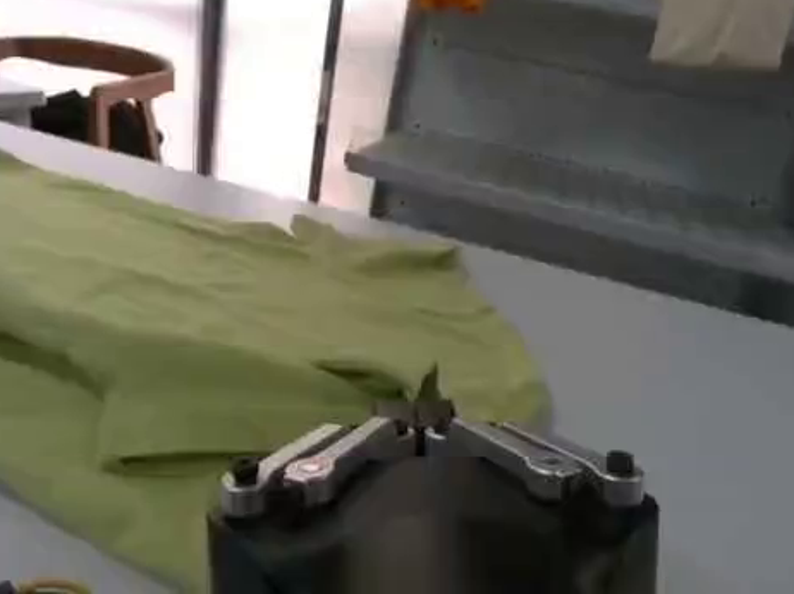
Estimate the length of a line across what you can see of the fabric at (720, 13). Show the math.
Real size ≈ 18.9 cm
Opposite edges: (660, 11), (792, 17)
Size in the image = sqrt((792 - 660)^2 + (17 - 11)^2) = 132 px
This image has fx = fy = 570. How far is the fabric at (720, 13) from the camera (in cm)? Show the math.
Distance from the camera = focal length * real size / size in the image = 570 * 18.9 / 132 = 81.6 cm
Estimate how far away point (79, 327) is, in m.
0.30
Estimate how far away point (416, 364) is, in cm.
33.5
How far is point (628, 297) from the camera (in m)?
0.49
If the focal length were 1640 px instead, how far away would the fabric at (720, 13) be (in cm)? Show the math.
Distance from the camera = focal length * real size / size in the image = 1640 * 18.9 / 132 = 234.8 cm
